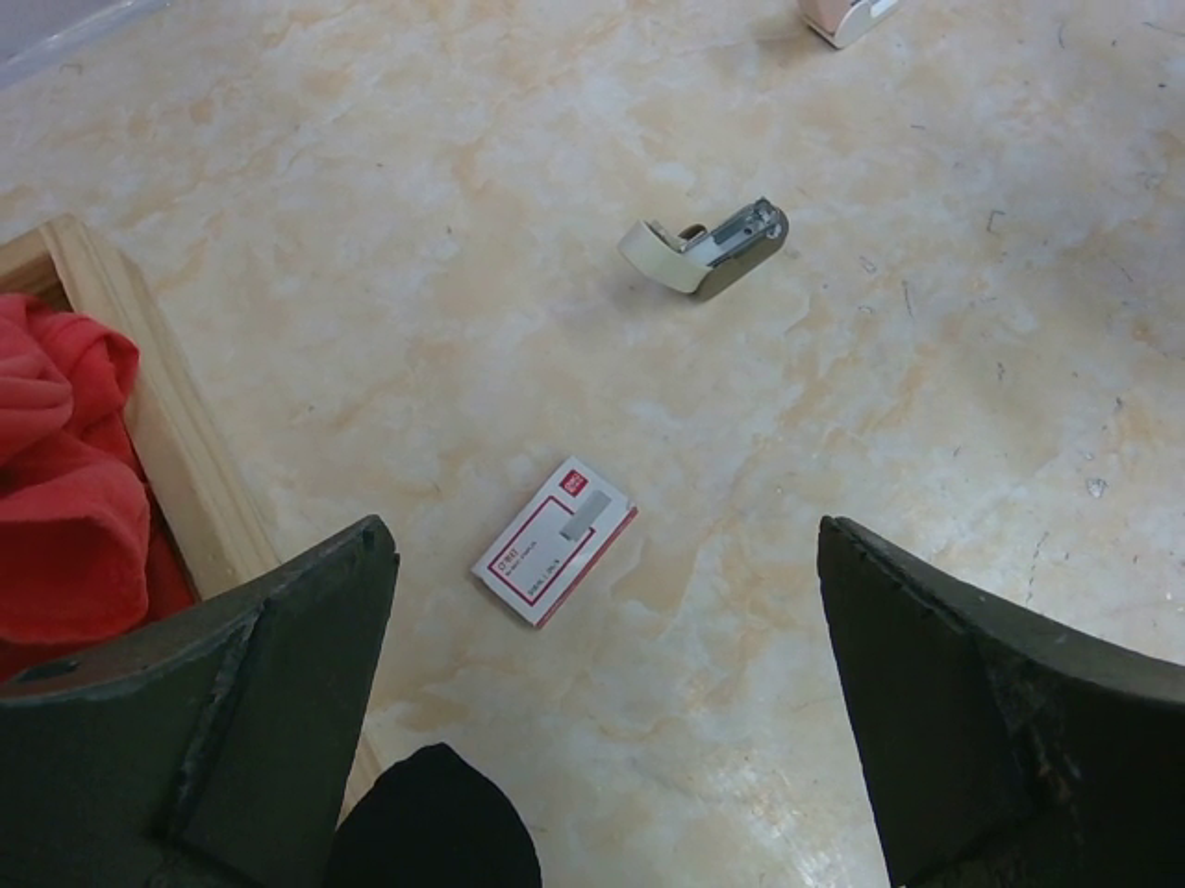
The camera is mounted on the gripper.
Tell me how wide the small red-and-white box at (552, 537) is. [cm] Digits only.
4.0
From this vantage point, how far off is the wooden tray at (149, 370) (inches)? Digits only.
12.3
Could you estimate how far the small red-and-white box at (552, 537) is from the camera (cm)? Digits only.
31.6
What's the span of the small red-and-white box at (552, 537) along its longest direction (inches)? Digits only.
2.7
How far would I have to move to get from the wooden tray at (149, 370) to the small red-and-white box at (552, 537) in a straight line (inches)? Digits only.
7.5
